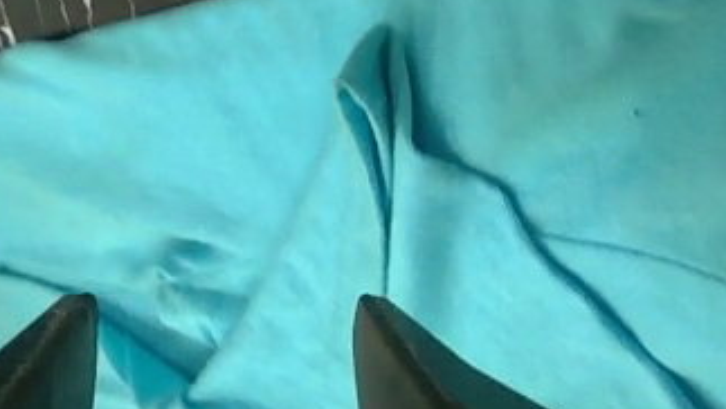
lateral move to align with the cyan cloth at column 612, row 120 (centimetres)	7.0 right
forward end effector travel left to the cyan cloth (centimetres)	3.0
